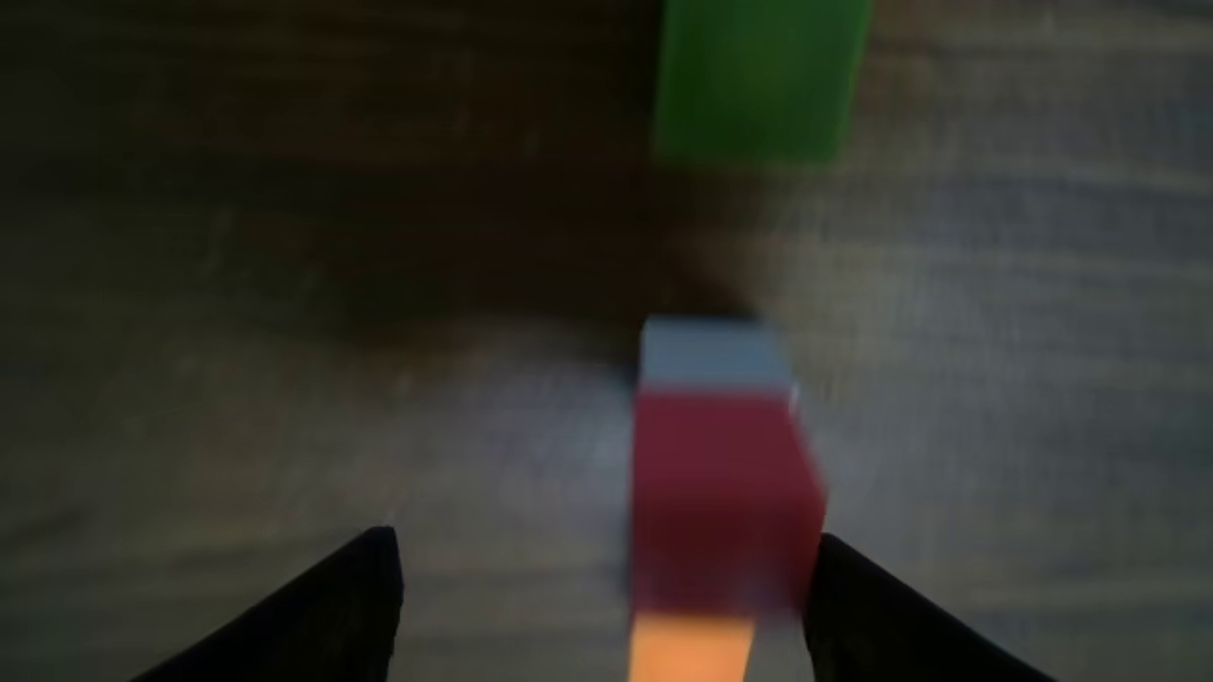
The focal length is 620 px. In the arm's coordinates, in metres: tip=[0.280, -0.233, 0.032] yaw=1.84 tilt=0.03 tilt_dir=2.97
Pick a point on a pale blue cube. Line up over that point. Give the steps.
Pale blue cube: pixel (715, 355)
Spot straight below the gripper: (604, 421)
Gap right in the picture ≈ 0.022 m
Gap up in the picture ≈ 0.022 m
Picture right, in the arm's axes = (cos(yaw), sin(yaw)) = (cos(1.84), sin(1.84)) = (-0.266, 0.964)
Picture up, in the arm's axes = (-sin(yaw), cos(yaw)) = (-0.964, -0.266)
Move = gap right * picture right + gap up * picture up = 0.022 * (-0.266, 0.964) + 0.022 * (-0.964, -0.266) = (-0.027, 0.015) m
Goal = tip + move = (0.280, -0.233) + (-0.027, 0.015) = (0.253, -0.218) m
Distance to move = sqrt((-0.027)^2 + 0.015^2) = 0.031 m
Lined up already (within 0.02 m)? 0.031 >= 0.02, so no
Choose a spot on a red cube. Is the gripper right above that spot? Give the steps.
Red cube: pixel (721, 502)
Spot straight below the gripper: (604, 421)
Gap right in the picture ≈ 0.017 m
Gap up in the picture ≈ 0.020 m, ignoring height (the point only appears below the landing spot because of the viewpoint)
Picture right, in the arm's axes = (cos(yaw), sin(yaw)) = (cos(1.84), sin(1.84)) = (-0.266, 0.964)
Picture up, in the arm's axes = (-sin(yaw), cos(yaw)) = (-0.964, -0.266)
Move = gap right * picture right + gap up * picture up = 0.017 * (-0.266, 0.964) + 0.020 * (-0.964, -0.266) = (-0.024, 0.011) m
Goal = tip + move = (0.280, -0.233) + (-0.024, 0.011) = (0.256, -0.222) m
Distance to move = sqrt((-0.024)^2 + 0.011^2) = 0.026 m
Lined up (within 0.02 m)? 0.026 >= 0.02, so no
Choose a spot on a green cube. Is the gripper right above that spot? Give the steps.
Green cube: pixel (760, 76)
Spot straight below the gripper: (604, 421)
Gap right in the picture ≈ 0.022 m
Gap up in the picture ≈ 0.070 m
Picture right, in the arm's axes = (cos(yaw), sin(yaw)) = (cos(1.84), sin(1.84)) = (-0.266, 0.964)
Picture up, in the arm's axes = (-sin(yaw), cos(yaw)) = (-0.964, -0.266)
Move = gap right * picture right + gap up * picture up = 0.022 * (-0.266, 0.964) + 0.070 * (-0.964, -0.266) = (-0.073, 0.003) m
Goal = tip + move = (0.280, -0.233) + (-0.073, 0.003) = (0.207, -0.230) m
Distance to move = sqrt((-0.073)^2 + 0.003^2) = 0.073 m
Lined up (within 0.02 m)? 0.073 >= 0.02, so no
